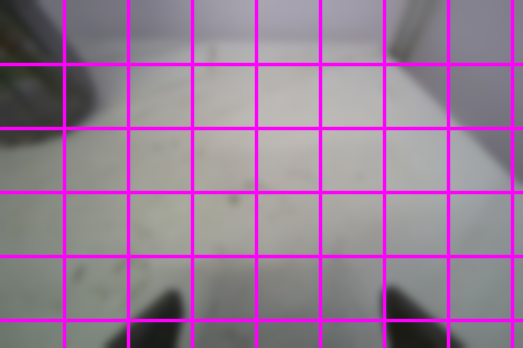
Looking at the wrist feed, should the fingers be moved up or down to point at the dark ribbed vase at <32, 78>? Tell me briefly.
Up in the wrist-cam view.
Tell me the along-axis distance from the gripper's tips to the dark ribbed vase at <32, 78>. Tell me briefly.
Close to 105 mm.
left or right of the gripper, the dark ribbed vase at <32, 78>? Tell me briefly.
Left, that's it.
